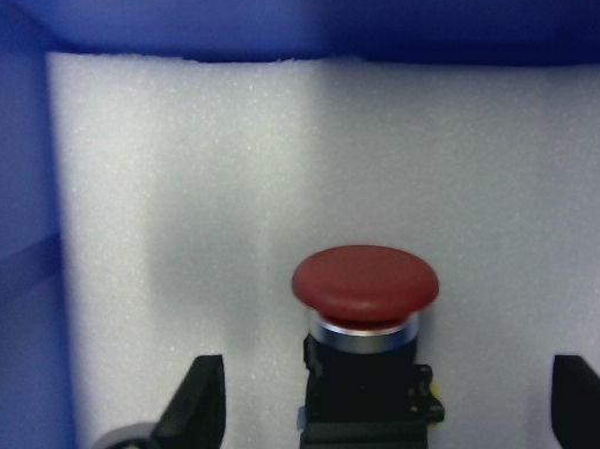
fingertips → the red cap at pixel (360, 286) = 4.2 centimetres
